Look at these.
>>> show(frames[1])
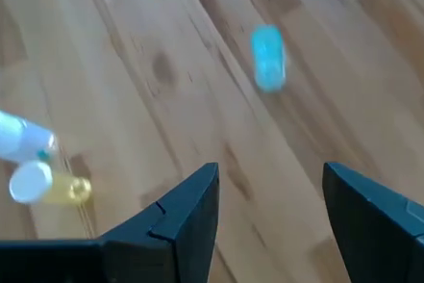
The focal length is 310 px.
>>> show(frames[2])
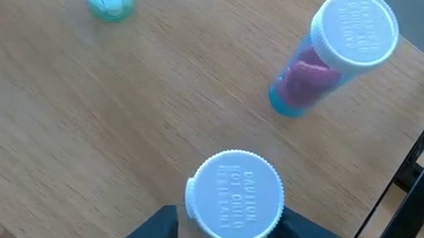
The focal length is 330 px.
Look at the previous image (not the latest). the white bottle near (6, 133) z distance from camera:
23.1 centimetres
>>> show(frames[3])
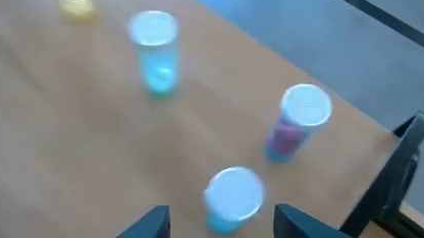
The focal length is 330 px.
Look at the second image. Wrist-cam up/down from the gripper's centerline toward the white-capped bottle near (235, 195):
up
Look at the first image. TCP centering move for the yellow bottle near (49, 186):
14.4 centimetres left, 5.9 centimetres down
